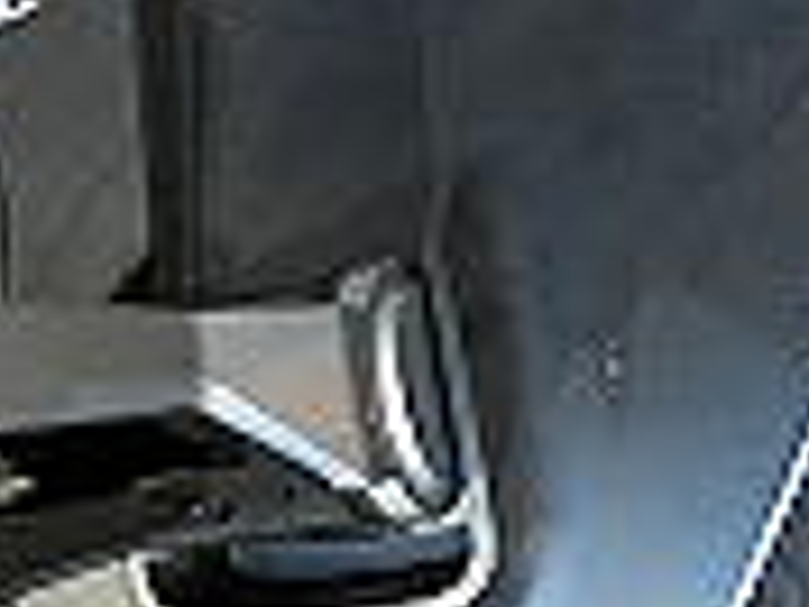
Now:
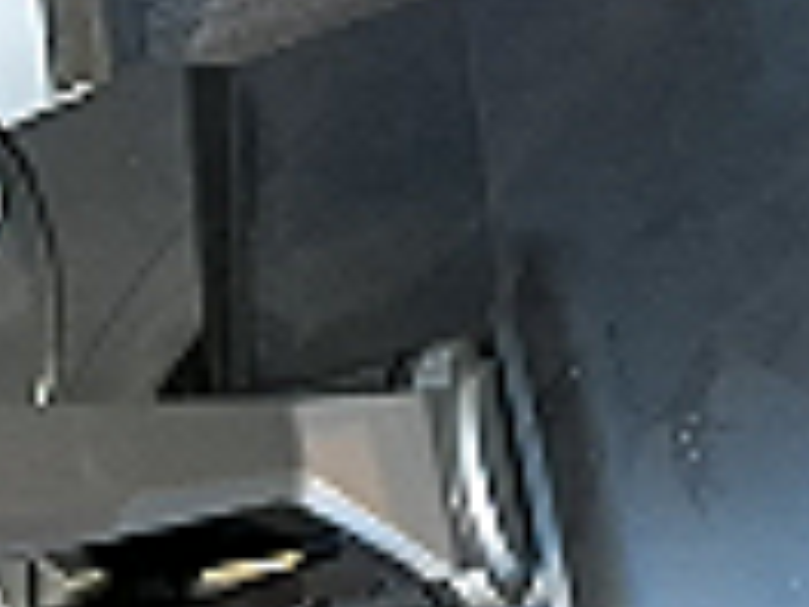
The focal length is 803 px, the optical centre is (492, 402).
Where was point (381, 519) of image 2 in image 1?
[287, 427]
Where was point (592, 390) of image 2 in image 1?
[519, 312]
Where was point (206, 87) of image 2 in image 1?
[152, 5]
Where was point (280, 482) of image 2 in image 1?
[182, 389]
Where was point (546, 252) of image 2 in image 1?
[481, 176]
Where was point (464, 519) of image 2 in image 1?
[380, 434]
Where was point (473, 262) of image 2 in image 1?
[414, 187]
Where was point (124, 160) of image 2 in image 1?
[70, 81]
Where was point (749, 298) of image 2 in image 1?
[674, 223]
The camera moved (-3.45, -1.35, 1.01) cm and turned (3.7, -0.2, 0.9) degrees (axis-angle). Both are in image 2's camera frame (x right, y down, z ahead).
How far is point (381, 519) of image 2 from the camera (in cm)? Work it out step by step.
In image 1: (287, 427)
Lens distortion: small
With the camera's turn undone = (287, 427) rotated by (-3.7, 0.2, -0.9) degrees = (290, 482)
Disparity in x = 290 − 381 = -91 px
Pixels from centre = 290 − 492 = -202 px
Depth = (focal length × move right − pixels from centre × move ahead) / disparity = (803 × (-3.45) − (-202) × 1.01) / (-91) = (-2770.35 − (-204.02)) / (-91) = -2566.33 / (-91) = 28.2 cm
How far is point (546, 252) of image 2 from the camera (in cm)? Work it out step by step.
In image 1: (481, 176)
Lens distortion: small
With the camera's turn undone = (481, 176) rotated by (-3.7, 0.2, -0.9) degrees = (481, 231)
Disparity in x = 481 − 546 = -65 px
Pixels from centre = 481 − 492 = -11 px
Depth = (focal length × move right − pixels from centre × move ahead) / disparity = (803 × (-3.45) − (-11) × 1.01) / (-65) = (-2770.35 − (-11.11)) / (-65) = -2759.24 / (-65) = 42.4 cm
